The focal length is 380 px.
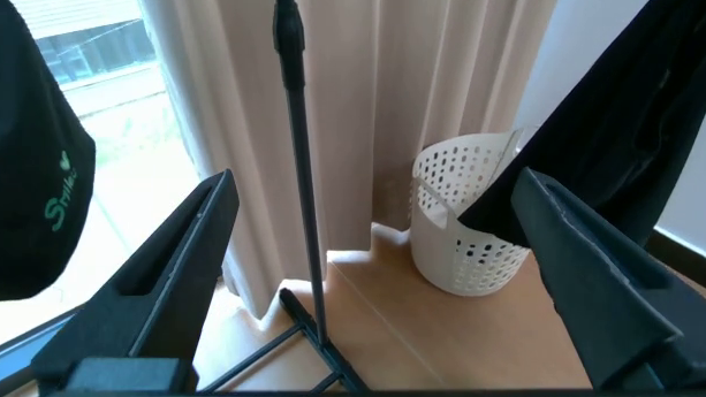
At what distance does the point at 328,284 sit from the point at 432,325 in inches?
12.51

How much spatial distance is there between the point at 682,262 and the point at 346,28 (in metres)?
1.222

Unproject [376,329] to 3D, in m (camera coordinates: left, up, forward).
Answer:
(-0.061, -0.357, 1.024)

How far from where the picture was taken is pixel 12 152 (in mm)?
389

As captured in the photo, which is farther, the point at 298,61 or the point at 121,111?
the point at 121,111

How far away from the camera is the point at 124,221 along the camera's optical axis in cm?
94.9

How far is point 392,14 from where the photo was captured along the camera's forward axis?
2.623ft

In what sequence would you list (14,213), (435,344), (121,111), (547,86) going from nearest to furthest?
1. (14,213)
2. (121,111)
3. (435,344)
4. (547,86)

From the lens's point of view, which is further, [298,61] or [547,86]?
[547,86]

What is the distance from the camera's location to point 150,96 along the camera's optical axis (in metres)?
0.801

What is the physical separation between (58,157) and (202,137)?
0.212 m

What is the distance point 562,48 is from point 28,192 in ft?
4.357

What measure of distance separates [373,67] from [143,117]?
1.703 feet

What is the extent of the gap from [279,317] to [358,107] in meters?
0.613

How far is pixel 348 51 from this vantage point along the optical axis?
73.4 centimetres

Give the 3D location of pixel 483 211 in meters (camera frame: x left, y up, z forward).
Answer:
(-0.263, -0.025, 0.767)

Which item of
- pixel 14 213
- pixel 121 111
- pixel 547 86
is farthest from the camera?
pixel 547 86

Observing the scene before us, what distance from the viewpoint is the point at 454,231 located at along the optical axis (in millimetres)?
884

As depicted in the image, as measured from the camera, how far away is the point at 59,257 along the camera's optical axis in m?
0.459

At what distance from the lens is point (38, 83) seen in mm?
418

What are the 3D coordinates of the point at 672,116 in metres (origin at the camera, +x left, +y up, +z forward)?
(-0.351, 0.090, 0.413)

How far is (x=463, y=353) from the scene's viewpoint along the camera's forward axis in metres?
0.977
